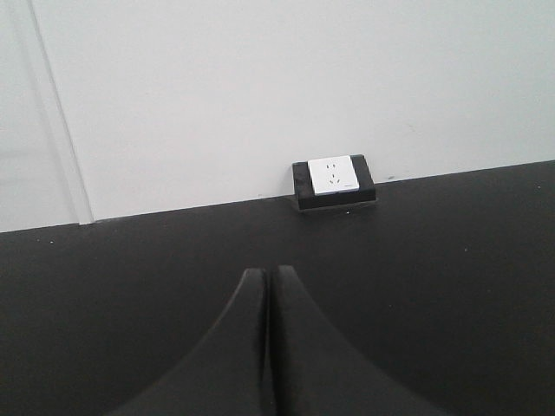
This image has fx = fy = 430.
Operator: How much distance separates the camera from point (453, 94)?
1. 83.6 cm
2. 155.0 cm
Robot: 1
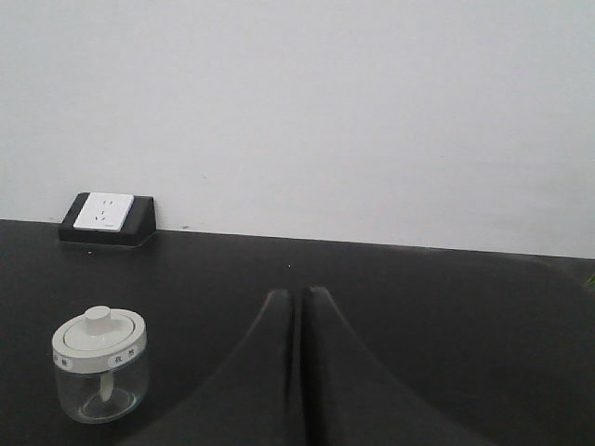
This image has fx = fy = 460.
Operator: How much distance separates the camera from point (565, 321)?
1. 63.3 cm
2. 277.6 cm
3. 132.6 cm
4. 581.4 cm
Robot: 1
